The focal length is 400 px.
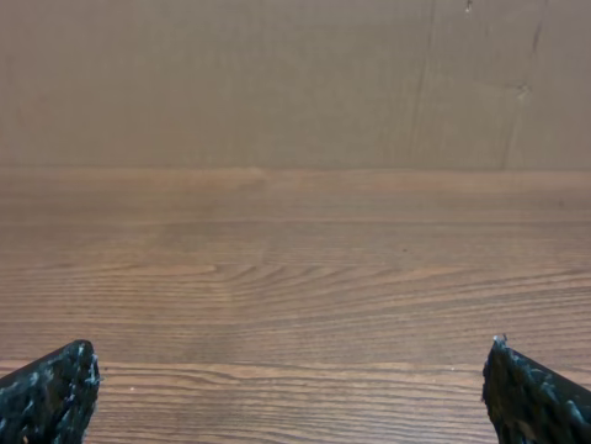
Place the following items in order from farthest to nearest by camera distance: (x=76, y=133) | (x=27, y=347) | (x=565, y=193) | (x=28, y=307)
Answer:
(x=76, y=133) → (x=565, y=193) → (x=28, y=307) → (x=27, y=347)

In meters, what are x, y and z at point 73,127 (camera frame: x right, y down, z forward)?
(-0.337, -0.143, 0.604)

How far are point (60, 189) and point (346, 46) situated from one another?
44.2cm

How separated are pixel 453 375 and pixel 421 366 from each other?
0.90 inches

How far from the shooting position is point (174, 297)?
364mm

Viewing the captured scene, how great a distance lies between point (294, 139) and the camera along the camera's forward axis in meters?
0.605

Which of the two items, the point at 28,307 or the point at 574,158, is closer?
the point at 28,307

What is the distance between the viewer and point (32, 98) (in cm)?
58.3

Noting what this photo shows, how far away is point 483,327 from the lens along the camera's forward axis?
1.086 ft

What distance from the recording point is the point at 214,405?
27.0 cm

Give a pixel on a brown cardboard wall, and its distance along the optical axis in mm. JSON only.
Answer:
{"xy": [270, 74], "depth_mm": 559}

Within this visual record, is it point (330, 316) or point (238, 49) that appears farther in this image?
point (238, 49)

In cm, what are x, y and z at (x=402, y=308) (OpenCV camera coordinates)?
(9.3, 7.6, 35.0)

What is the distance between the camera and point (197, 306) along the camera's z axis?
13.96 inches

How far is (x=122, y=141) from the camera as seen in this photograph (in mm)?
612

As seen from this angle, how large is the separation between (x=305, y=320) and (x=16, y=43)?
55.3 centimetres

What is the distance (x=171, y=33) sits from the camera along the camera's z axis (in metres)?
0.536

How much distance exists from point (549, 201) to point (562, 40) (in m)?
0.218
